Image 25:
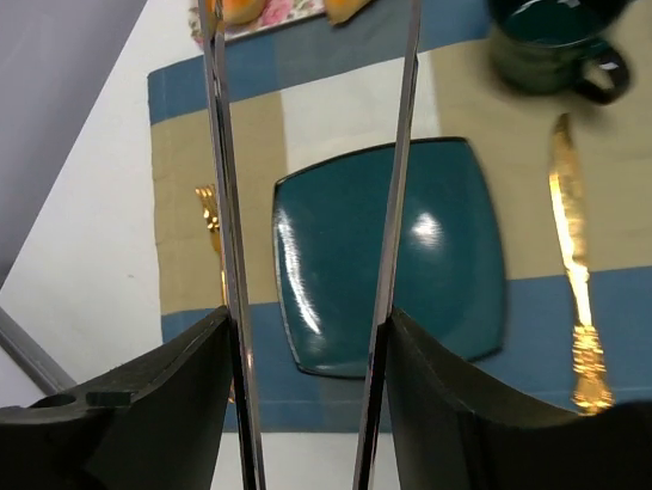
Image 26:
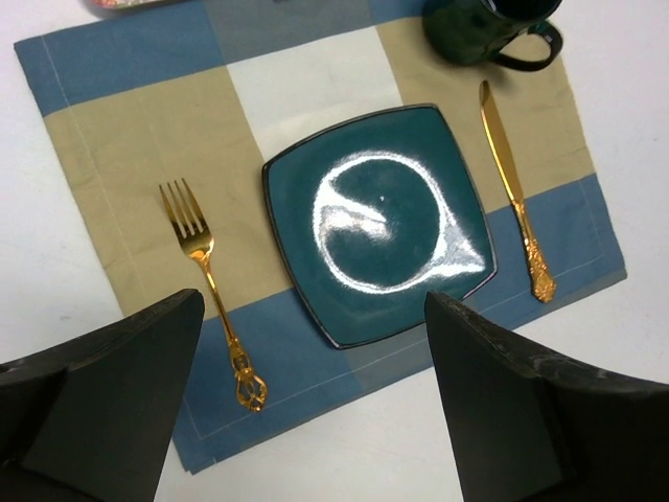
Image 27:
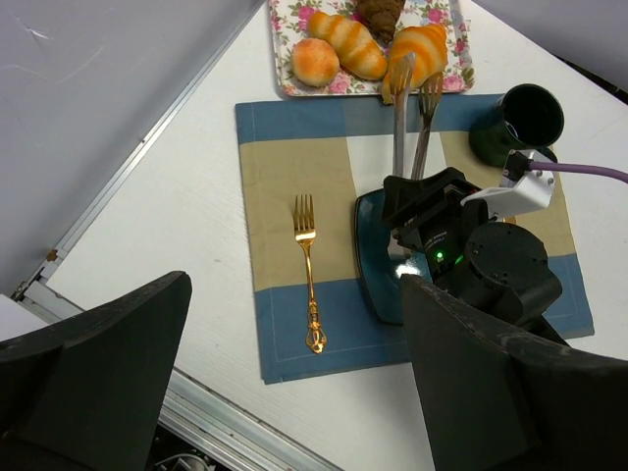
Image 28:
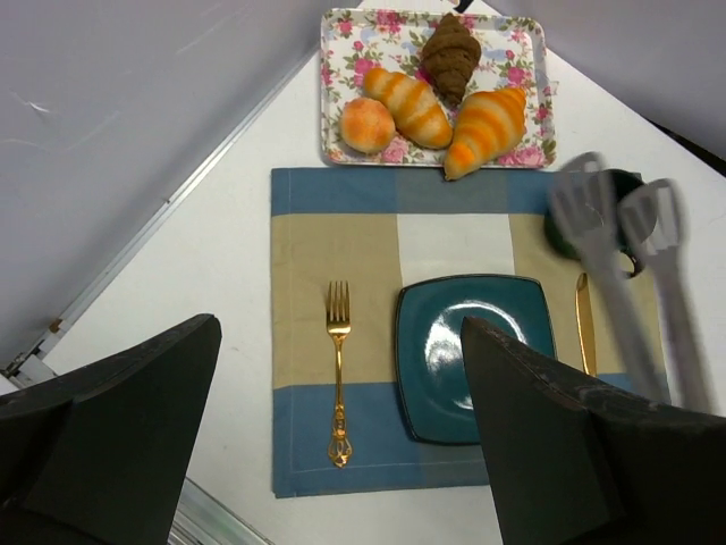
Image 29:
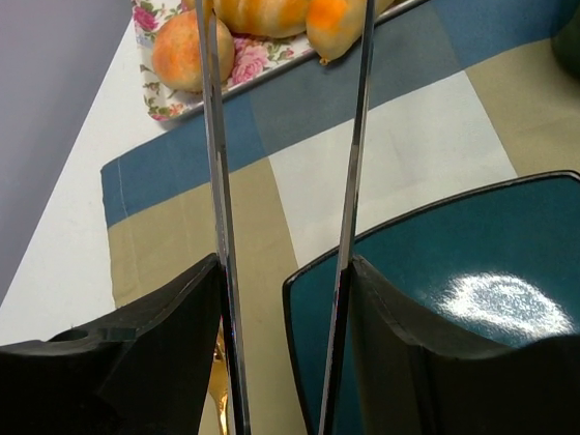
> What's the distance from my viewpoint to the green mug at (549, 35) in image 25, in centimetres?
35.8 centimeters
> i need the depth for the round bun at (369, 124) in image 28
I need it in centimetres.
51.6 centimeters
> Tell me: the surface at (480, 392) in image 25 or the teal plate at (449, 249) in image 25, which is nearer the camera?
the surface at (480, 392) in image 25
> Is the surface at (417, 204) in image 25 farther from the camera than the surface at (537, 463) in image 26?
yes
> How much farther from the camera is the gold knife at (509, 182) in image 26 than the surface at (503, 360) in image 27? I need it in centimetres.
32.9 centimeters
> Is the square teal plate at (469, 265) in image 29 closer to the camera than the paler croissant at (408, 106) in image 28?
yes
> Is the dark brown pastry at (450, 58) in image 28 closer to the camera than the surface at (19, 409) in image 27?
no
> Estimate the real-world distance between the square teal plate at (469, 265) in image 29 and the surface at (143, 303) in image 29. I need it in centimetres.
16.5 centimeters
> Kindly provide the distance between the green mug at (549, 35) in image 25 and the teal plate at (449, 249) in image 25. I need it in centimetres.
17.9 centimeters
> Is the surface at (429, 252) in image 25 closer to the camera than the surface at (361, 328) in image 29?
no
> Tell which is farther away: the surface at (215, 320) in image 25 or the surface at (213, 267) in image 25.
the surface at (213, 267) in image 25
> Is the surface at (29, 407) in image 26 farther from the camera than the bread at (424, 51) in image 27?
no
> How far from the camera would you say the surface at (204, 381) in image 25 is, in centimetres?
11.2 centimeters
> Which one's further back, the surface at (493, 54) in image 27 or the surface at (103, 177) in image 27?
the surface at (493, 54) in image 27
